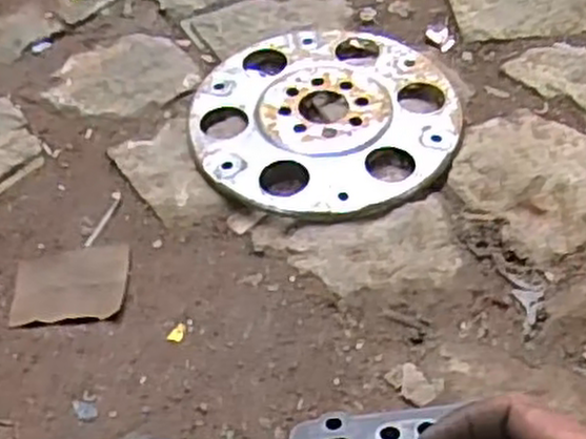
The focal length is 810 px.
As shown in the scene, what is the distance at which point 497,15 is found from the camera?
0.881 meters

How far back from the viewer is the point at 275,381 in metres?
0.632

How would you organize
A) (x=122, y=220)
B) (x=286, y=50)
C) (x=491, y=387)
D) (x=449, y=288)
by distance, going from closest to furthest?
(x=491, y=387) → (x=449, y=288) → (x=122, y=220) → (x=286, y=50)

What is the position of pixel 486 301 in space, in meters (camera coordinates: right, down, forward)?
(0.161, 0.069, 0.666)

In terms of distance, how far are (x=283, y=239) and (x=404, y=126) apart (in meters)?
0.164

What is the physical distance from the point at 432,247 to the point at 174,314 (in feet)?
0.749

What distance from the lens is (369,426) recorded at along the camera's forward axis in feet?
1.576

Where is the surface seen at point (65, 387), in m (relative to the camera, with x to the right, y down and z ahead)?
(-0.178, 0.131, 0.638)

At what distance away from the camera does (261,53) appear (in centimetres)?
84.8

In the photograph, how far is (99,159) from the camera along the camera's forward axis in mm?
787

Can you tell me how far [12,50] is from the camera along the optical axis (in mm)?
869

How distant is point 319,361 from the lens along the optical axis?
25.15 inches

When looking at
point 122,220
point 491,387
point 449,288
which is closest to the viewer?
point 491,387

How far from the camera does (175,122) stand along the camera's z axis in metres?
0.805

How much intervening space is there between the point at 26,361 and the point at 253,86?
0.341m

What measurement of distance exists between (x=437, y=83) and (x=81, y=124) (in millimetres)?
358

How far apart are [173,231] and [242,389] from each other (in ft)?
0.566

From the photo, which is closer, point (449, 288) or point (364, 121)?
point (449, 288)

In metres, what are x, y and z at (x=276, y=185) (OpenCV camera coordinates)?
(-0.015, -0.031, 0.735)

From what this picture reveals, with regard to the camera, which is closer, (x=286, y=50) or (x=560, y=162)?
(x=560, y=162)

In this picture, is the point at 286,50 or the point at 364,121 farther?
the point at 286,50

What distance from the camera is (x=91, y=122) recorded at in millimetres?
815

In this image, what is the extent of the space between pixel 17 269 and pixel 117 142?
160 mm
